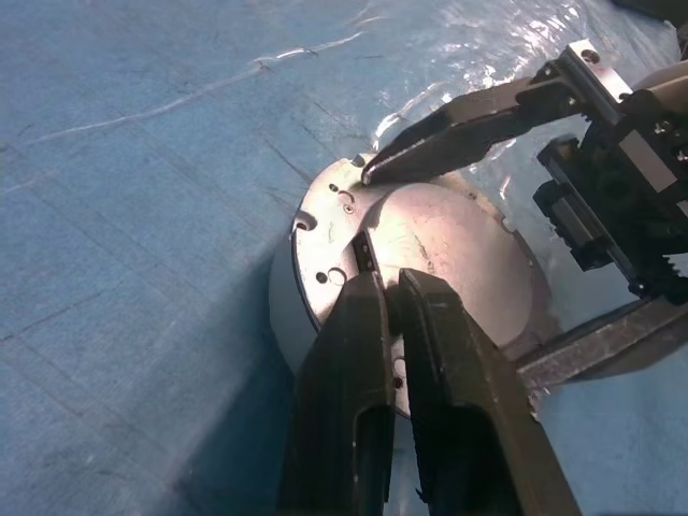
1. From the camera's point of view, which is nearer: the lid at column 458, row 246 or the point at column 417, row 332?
the point at column 417, row 332
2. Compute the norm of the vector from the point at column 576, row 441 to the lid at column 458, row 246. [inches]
roughly 3.8 inches
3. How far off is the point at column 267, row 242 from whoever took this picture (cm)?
roughly 14.9 centimeters
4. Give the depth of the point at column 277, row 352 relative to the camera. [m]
roughly 0.129 meters
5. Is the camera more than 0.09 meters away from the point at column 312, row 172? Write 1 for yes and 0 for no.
1
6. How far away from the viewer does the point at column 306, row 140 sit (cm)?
roughly 18.9 centimeters
